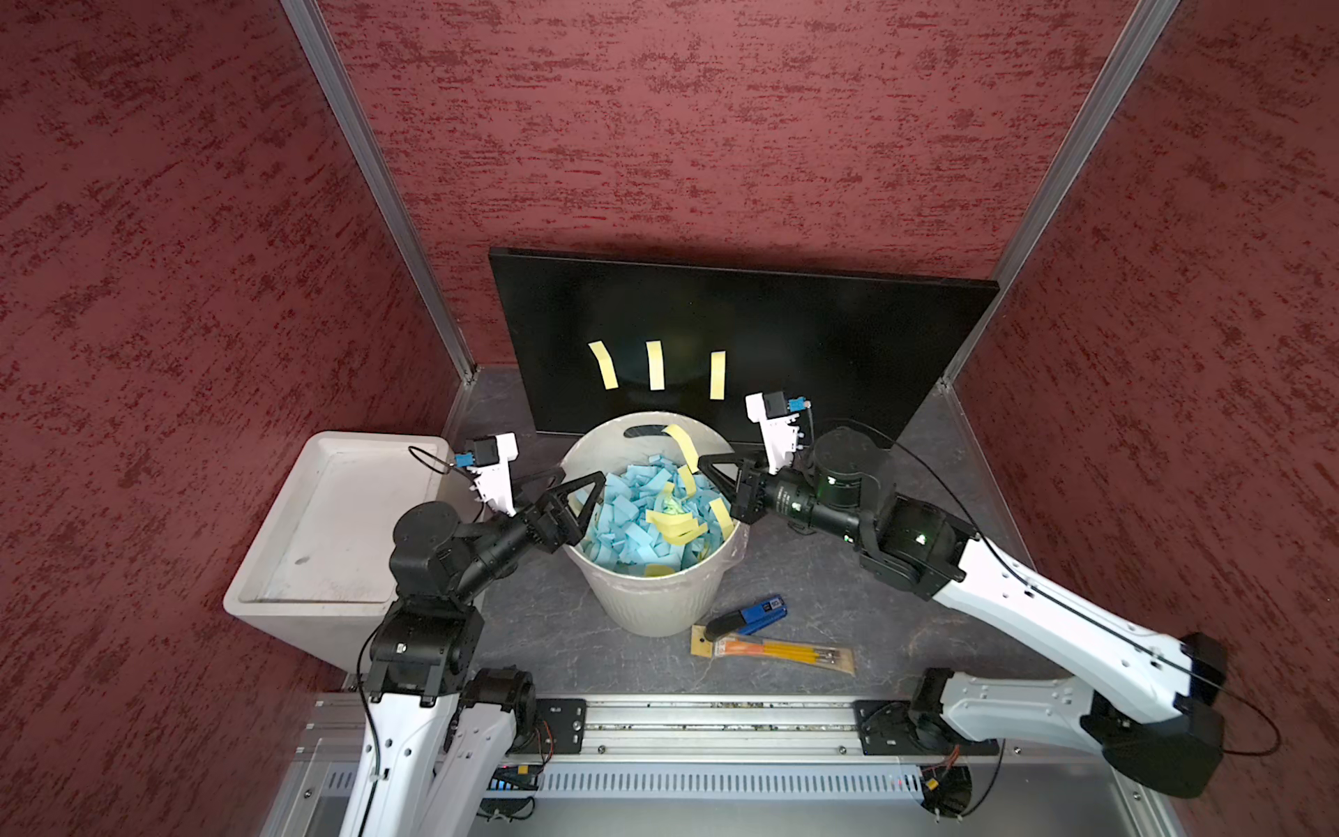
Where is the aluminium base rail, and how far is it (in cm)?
(778, 727), 76.7 cm
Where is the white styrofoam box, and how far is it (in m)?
(315, 579), 0.653 m
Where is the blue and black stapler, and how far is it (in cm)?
(752, 619), 86.6 cm
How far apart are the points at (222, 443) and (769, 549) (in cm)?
81.6
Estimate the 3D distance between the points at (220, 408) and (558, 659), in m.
0.577
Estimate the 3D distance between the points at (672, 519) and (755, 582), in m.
0.266
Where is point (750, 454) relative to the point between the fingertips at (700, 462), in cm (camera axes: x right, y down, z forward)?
5.5, -1.4, -5.5
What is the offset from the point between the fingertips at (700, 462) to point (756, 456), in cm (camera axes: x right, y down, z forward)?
6.2, -1.2, -5.6
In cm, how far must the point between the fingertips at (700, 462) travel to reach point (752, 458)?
8.5
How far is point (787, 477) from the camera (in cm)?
55.0
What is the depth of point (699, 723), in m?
0.770
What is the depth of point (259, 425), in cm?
66.4
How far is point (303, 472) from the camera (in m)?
0.720
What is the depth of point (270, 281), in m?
0.682
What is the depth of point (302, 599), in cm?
63.6
